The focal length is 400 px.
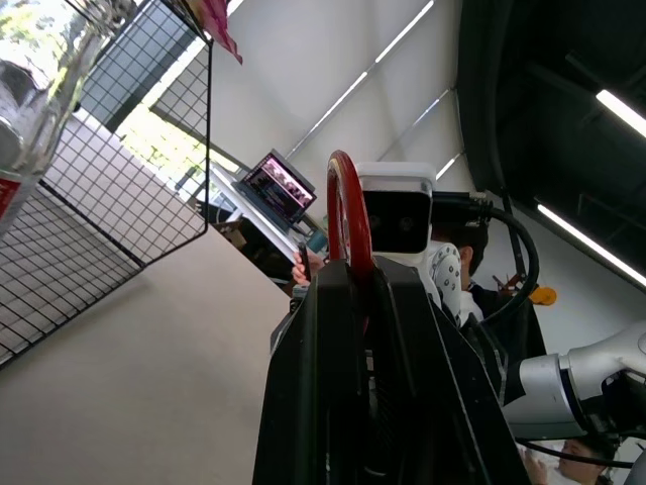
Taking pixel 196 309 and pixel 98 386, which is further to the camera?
pixel 196 309

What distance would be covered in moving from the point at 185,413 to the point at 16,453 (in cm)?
10.6

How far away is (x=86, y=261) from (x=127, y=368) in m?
0.11

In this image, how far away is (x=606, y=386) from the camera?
334mm

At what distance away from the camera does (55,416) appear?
190mm

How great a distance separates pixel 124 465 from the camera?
197 millimetres

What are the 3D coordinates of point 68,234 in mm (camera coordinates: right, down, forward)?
(-212, -6, 328)

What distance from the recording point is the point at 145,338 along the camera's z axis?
295 millimetres

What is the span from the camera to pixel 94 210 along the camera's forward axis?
0.40 meters

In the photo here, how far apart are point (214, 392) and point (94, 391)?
10.0 cm

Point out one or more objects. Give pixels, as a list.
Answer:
- bottle (29, 91)
- opener ring (343, 213)

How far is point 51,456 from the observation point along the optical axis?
0.572 feet

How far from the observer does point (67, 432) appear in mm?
188

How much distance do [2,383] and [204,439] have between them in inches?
4.65

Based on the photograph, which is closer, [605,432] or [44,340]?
[44,340]

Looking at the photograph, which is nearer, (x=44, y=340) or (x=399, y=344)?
(x=399, y=344)

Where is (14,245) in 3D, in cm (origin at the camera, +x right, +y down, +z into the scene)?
(-20.9, 0.2, 26.7)

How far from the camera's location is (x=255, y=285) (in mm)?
613
